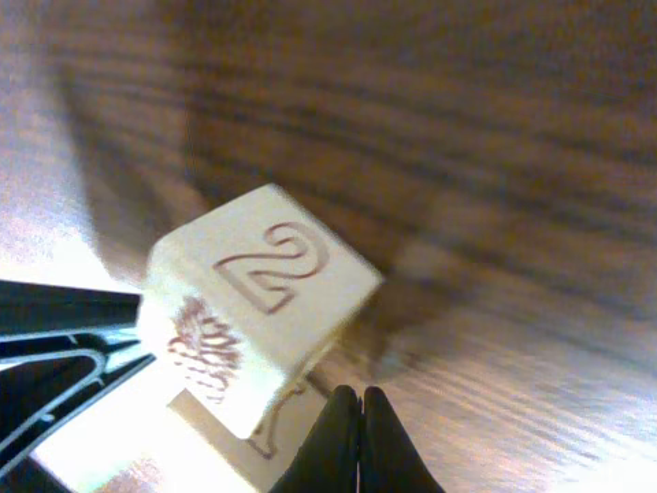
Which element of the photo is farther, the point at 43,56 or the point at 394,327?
the point at 43,56

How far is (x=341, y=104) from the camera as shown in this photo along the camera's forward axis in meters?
0.08

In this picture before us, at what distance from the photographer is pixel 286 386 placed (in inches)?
2.83

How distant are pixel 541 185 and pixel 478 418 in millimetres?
52

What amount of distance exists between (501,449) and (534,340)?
0.03 meters

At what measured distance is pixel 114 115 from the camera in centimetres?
11.5

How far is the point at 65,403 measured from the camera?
111mm

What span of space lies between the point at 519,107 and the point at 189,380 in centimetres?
7.2

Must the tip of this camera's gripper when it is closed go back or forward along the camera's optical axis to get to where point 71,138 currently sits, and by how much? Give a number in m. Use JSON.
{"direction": "forward", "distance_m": 0.036}

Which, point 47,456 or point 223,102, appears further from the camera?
point 47,456

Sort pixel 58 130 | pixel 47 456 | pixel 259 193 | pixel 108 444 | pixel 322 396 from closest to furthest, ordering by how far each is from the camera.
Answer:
pixel 259 193
pixel 322 396
pixel 58 130
pixel 108 444
pixel 47 456

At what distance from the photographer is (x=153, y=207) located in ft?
0.40

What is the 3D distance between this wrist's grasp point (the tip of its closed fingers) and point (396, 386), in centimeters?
1.1

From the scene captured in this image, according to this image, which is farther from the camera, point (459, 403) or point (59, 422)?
point (59, 422)

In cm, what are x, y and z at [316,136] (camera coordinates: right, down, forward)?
(-0.2, -2.0, 8.2)

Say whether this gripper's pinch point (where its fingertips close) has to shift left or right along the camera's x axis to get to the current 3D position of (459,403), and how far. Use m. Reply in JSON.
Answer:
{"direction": "right", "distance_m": 0.021}

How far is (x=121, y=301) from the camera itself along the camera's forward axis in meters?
0.11

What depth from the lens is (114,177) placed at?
12.7cm

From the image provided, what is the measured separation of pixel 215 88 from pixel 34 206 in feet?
0.36

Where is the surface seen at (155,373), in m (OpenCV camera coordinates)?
(-0.064, 0.047, 0.170)

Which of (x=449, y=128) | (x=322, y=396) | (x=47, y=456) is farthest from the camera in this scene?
(x=47, y=456)

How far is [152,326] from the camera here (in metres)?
0.08

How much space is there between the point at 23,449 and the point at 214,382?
67mm

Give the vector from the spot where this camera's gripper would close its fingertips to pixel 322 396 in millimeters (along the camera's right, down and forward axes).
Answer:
(-7, 3, 17)

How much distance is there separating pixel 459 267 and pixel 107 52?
9.3 centimetres

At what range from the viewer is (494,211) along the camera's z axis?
69 mm

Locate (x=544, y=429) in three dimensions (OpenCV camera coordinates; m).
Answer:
(0.041, 0.035, 0.081)
